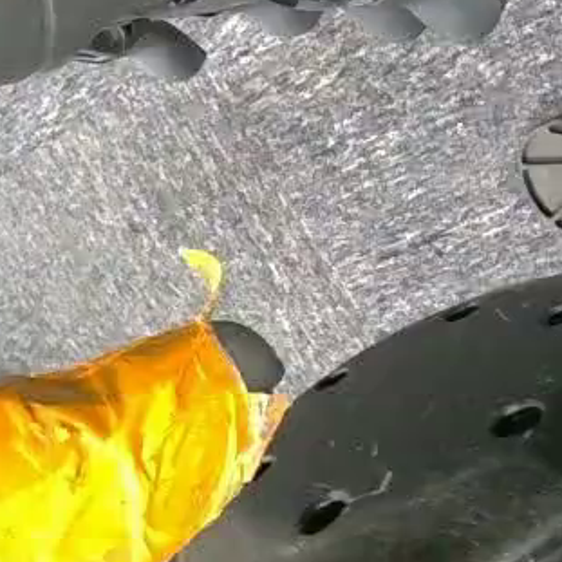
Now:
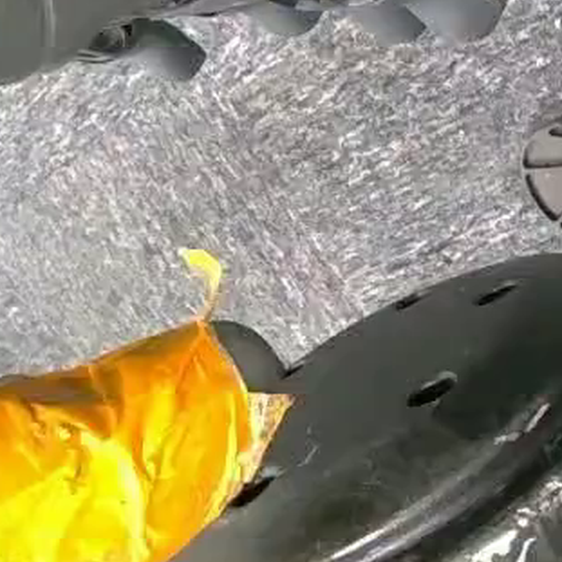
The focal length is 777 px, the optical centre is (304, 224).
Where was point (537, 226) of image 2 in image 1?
[531, 222]
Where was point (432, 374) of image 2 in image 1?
[512, 401]
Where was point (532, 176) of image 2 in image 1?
[529, 171]
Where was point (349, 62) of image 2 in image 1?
[349, 48]
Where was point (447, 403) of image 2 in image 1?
[538, 436]
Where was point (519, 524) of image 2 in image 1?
out of view
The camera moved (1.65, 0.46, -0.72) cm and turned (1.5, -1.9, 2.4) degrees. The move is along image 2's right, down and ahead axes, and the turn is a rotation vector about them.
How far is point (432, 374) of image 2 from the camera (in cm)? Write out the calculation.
Same point in image 1: (512, 401)
Lens distortion: small
Without the rotation = (512, 401) rotated by (-1.5, 1.9, -2.4) degrees = (549, 415)
Disparity in x = 549 - 432 = 117 px
Pixels from centre = 549 - 304 = 245 px
Depth = (focal length * move right - pixels from centre * move ahead) / disparity = (777 * 1.65 - 245 * (-0.72)) / 117 = (1282.05 - (-176.4)) / 117 = 1458.45 / 117 = 12.5 cm
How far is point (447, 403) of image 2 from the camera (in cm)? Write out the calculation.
Same point in image 1: (538, 436)
Lens distortion: small
Without the rotation = (538, 436) rotated by (-1.5, 1.9, -2.4) degrees = (578, 450)
Disparity in x = 578 - 447 = 131 px
Pixels from centre = 578 - 304 = 274 px
Depth = (focal length * move right - pixels from centre * move ahead) / disparity = (777 * 1.65 - 274 * (-0.72)) / 131 = (1282.05 - (-197.28)) / 131 = 1479.33 / 131 = 11.3 cm
